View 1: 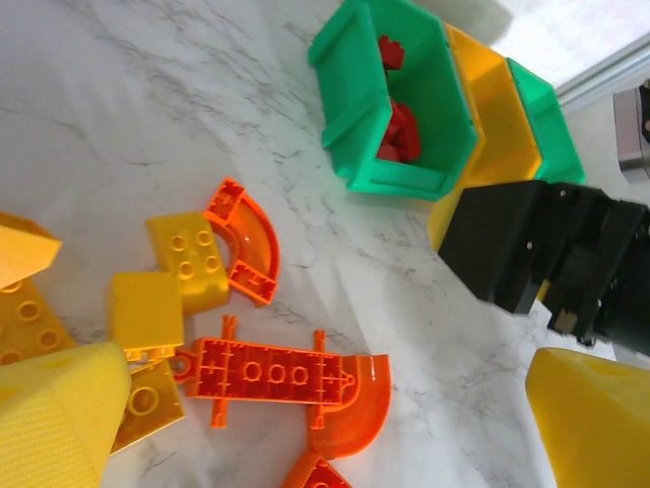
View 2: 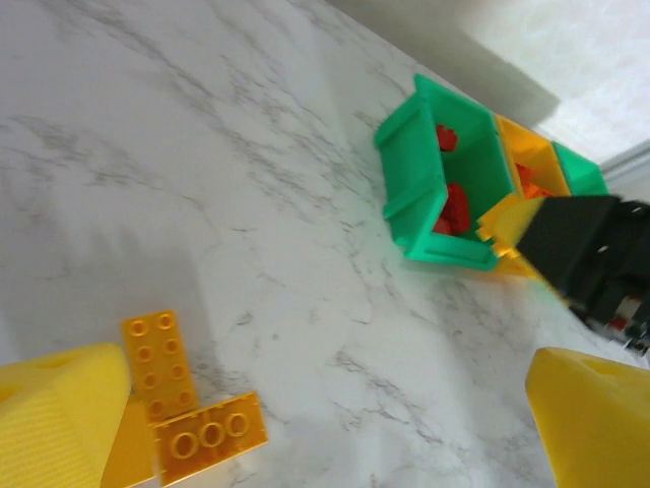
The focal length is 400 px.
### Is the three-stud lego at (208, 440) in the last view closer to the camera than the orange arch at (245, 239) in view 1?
Yes

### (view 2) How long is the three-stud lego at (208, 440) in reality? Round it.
Approximately 6 cm

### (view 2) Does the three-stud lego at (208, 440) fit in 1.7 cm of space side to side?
No

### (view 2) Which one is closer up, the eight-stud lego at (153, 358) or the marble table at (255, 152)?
The eight-stud lego

